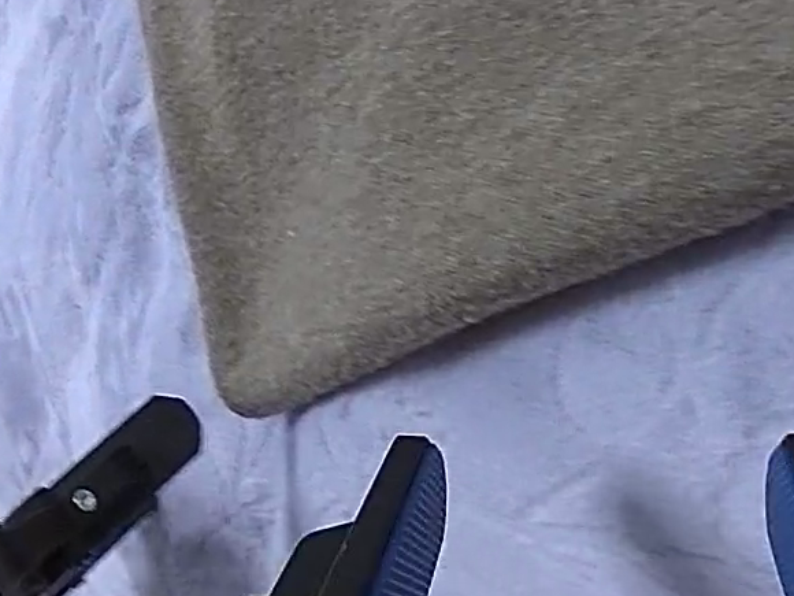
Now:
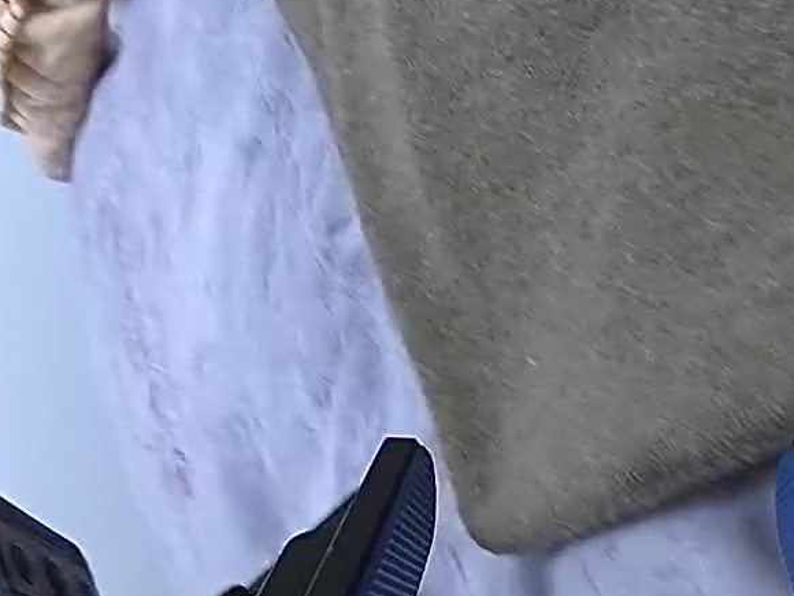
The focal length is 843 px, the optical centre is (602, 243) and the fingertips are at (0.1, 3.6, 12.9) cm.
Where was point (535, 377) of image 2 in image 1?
[292, 246]
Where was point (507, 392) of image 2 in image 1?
[265, 261]
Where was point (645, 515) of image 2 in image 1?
[377, 376]
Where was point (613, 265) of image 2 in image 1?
[372, 144]
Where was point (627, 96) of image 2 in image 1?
[404, 0]
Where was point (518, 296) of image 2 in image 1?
[285, 172]
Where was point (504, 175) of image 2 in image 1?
[288, 61]
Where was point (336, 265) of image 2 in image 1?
[121, 142]
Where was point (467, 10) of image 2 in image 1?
out of view
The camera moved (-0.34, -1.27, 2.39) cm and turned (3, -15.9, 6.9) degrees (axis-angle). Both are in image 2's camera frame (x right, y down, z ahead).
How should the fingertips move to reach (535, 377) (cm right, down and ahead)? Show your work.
In image 1: (292, 246)
Lens distortion: small
Corrected for the turn = (292, 246) rotated by (-3, 15.9, -6.9) degrees = (543, 310)
Disparity in y = 310 - 377 = -67 px
Pixels from centre = 310 - 243 = 67 px
Depth = (focal length * move down - pixels from centre * move ahead) / disparity = (843 * (-1.27) - 67 * 2.39) / (-67) = (-1070.61 - 160.13) / (-67) = -1230.74 / (-67) = 18.4 cm
Right of the camera = (x - centre x) * depth / focal length = (535 - 602) * 18.4 / 843 = -1.5 cm
Down from the camera = (y - centre y) * depth / focal length = (377 - 243) * 18.4 / 843 = 2.9 cm
Offset = (right, down, depth) - fingertips = (-1.5, 2.9, 18.4) - (0.1, 3.6, 12.9) = (-1.6, -0.7, 5.5) cm
Would closing now pinch that exact spot? no
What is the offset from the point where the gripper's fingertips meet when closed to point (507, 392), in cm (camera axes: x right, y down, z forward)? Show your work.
In image 1: (265, 261)
Lens distortion: noticeable, but triangulation still works here
Corrected for the turn = (265, 261) rotated by (-3, 15.9, -6.9) degrees = (521, 327)
Disparity in y = 327 - 392 = -65 px
Pixels from centre = 327 - 243 = 84 px
Depth = (focal length * move down - pixels from centre * move ahead) / disparity = (843 * (-1.27) - 84 * 2.39) / (-65) = (-1070.61 - 200.76) / (-65) = -1271.37 / (-65) = 19.6 cm
Right of the camera = (x - centre x) * depth / focal length = (507 - 602) * 19.6 / 843 = -2.2 cm
Down from the camera = (y - centre y) * depth / focal length = (392 - 243) * 19.6 / 843 = 3.5 cm
Offset = (right, down, depth) - fingertips = (-2.2, 3.5, 19.6) - (0.1, 3.6, 12.9) = (-2.3, -0.1, 6.7) cm
Would closing now pinch that exact spot? no
